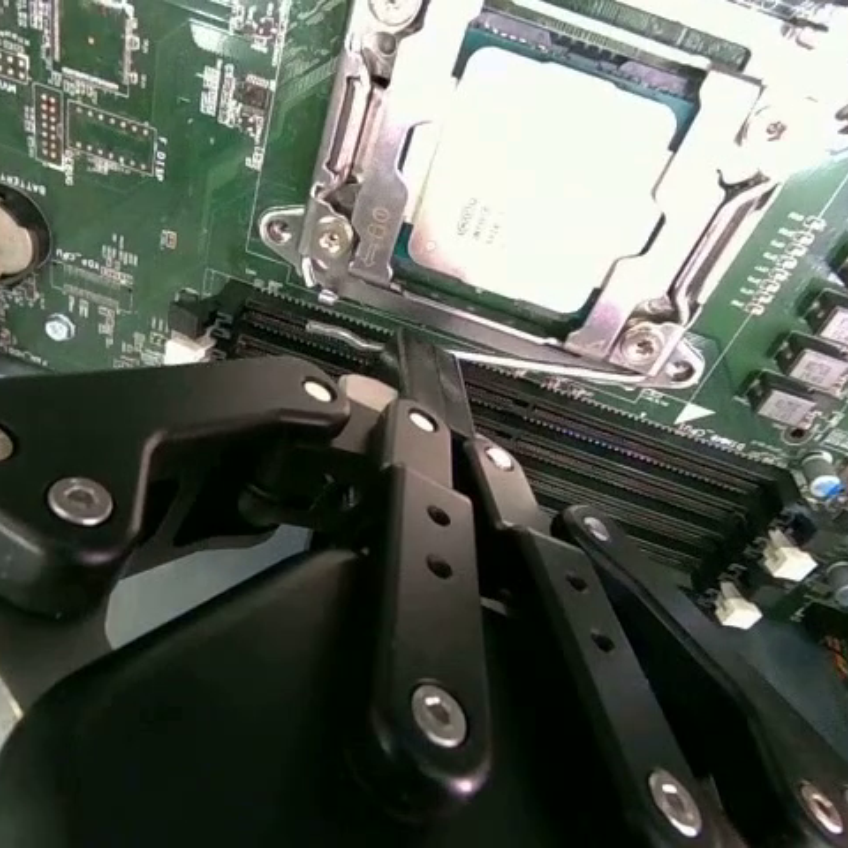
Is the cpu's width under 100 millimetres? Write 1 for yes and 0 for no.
1
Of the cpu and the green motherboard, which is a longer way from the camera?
The green motherboard.
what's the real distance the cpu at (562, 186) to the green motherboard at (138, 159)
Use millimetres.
About 91 millimetres.
